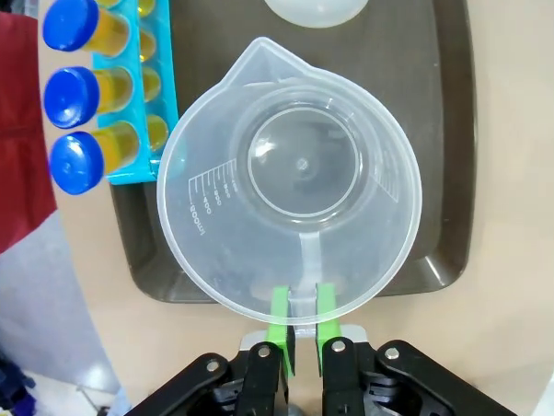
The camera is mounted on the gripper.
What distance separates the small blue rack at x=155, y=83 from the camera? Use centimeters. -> 21 centimeters
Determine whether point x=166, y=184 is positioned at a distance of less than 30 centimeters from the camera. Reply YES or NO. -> YES
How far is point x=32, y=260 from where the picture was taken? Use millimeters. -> 1427 millimeters
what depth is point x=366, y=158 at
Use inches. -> 7 inches
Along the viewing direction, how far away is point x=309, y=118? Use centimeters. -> 20 centimeters
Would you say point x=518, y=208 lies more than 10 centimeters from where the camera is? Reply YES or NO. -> YES
